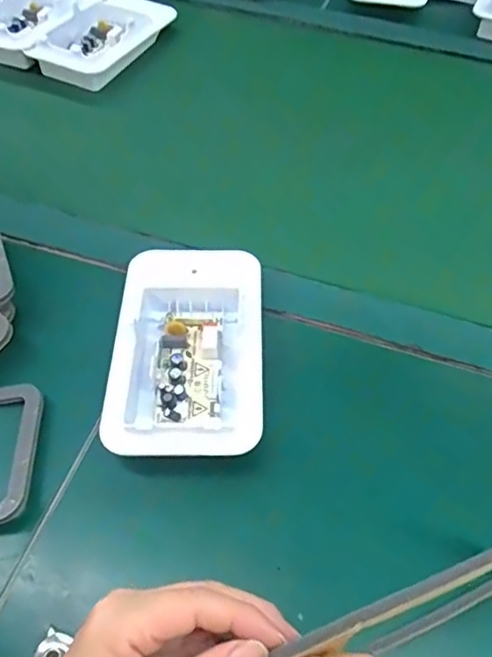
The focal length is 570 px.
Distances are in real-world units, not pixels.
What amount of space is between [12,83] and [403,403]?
1.851 ft

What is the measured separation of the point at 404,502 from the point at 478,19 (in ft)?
1.969

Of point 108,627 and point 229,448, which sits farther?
point 229,448

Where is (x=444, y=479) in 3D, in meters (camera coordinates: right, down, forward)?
(0.182, 0.139, 0.516)

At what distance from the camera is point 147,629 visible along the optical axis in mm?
232

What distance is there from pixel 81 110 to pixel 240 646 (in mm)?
598

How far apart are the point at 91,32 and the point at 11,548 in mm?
585

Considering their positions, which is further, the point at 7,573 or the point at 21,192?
the point at 21,192

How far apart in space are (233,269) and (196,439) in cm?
14.7

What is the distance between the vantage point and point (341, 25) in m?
0.732

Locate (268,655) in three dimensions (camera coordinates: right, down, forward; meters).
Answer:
(0.010, 0.136, 0.235)

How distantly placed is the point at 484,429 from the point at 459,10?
0.556m

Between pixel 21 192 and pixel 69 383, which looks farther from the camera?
pixel 21 192

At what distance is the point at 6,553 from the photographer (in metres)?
0.350

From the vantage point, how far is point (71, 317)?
56.3 centimetres

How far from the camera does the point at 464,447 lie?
0.517 metres

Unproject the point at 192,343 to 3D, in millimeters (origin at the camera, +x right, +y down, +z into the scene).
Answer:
(-39, 11, 422)

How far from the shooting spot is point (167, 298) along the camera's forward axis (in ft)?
1.439

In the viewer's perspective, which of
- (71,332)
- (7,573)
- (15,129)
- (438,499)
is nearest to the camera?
(7,573)

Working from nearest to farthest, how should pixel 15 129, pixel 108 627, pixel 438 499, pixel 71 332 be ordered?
1. pixel 108 627
2. pixel 438 499
3. pixel 71 332
4. pixel 15 129

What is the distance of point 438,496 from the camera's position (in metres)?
0.514

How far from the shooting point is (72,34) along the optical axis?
665 mm

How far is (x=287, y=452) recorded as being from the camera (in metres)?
0.538
